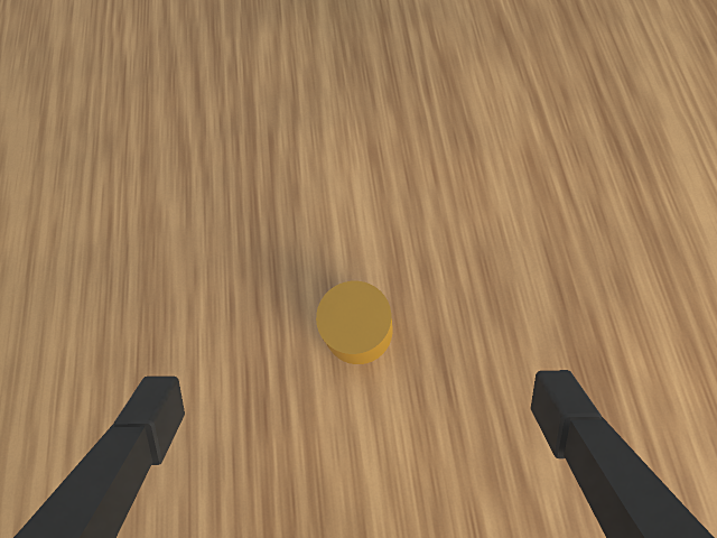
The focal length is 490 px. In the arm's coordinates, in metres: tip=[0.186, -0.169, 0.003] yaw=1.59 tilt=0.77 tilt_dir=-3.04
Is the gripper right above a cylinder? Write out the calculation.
Cylinder: at (355, 322)
Spot straight below the gripper: (377, 420)
Offset right in the picture ≈ -0.006 m
Offset up in the picture ≈ 0.036 m
Picture right, in the arm's axes = (cos(yaw), sin(yaw)) = (cos(1.59), sin(1.59)) = (-0.019, 1.000)
Picture up, in the arm's axes = (-sin(yaw), cos(yaw)) = (-1.000, -0.019)
Move = offset right × picture right + offset up × picture up = -0.006 × (-0.019, 1.000) + 0.036 × (-1.000, -0.019) = (-0.036, -0.007) m
New position = tip + move = (0.186, -0.169) + (-0.036, -0.007) = (0.150, -0.176) m
Distance to move = √((-0.036)² + (-0.007)²) = 0.037 m
Lined up (within 0.02 m)? 0.037 ≥ 0.02, so no
